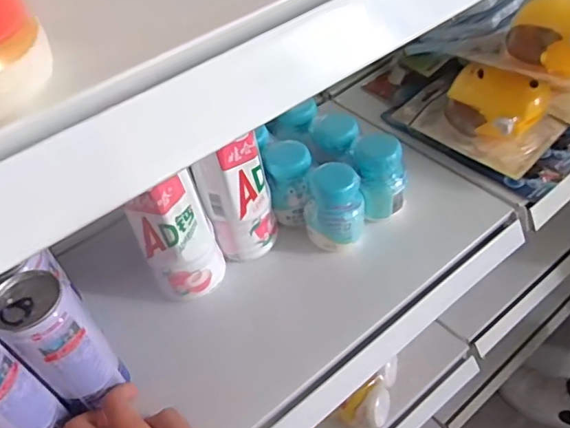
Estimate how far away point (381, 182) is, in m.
0.49
